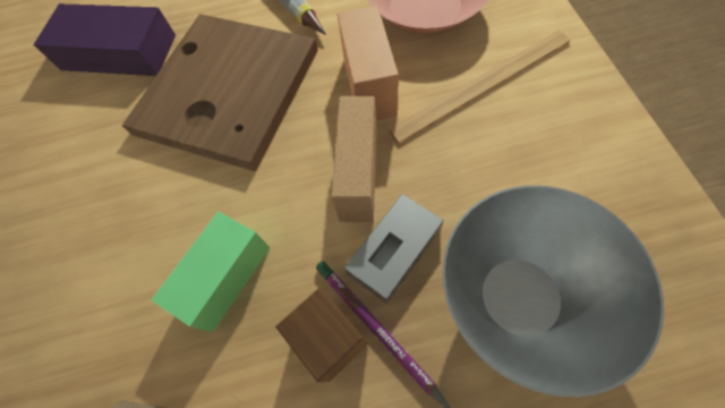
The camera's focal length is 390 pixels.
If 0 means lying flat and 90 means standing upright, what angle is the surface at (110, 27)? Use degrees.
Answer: 0
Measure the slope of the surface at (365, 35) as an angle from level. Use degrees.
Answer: 0
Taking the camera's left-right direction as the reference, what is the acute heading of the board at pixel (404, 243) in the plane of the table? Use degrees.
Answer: 53
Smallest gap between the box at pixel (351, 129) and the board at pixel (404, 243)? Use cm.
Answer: 0.7
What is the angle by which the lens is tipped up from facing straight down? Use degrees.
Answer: 24
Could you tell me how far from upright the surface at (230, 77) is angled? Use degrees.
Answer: 90
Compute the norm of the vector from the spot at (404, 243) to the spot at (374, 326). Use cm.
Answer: 5.5
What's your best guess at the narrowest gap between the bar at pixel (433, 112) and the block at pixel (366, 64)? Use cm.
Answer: 0.8
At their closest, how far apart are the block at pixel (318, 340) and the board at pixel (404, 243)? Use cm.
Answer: 2.0
